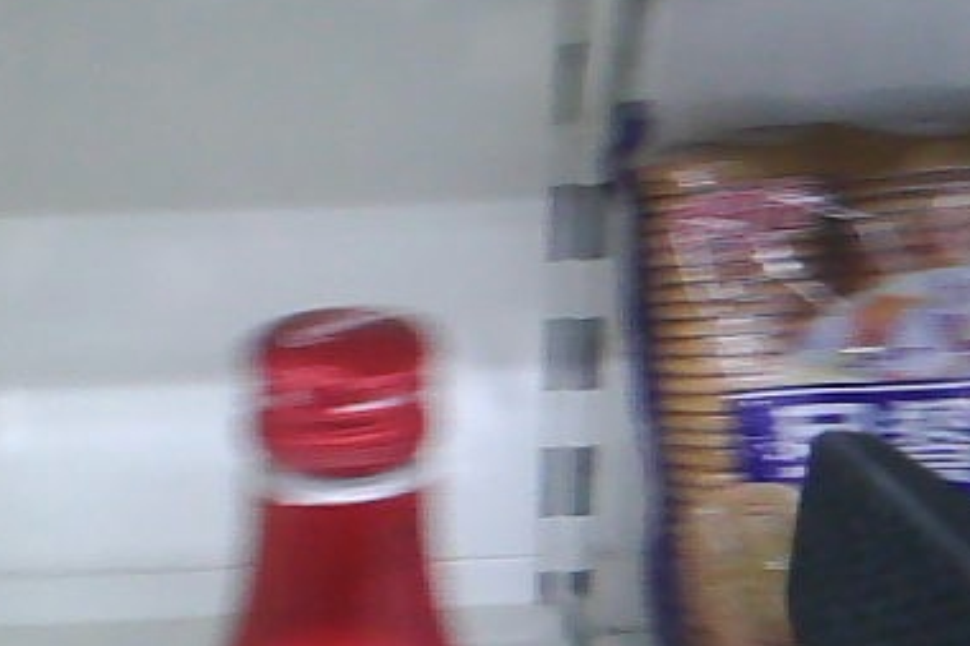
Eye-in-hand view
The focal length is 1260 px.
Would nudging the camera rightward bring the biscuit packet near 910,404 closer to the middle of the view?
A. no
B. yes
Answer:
B
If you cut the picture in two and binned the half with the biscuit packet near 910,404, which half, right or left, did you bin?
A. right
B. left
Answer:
A
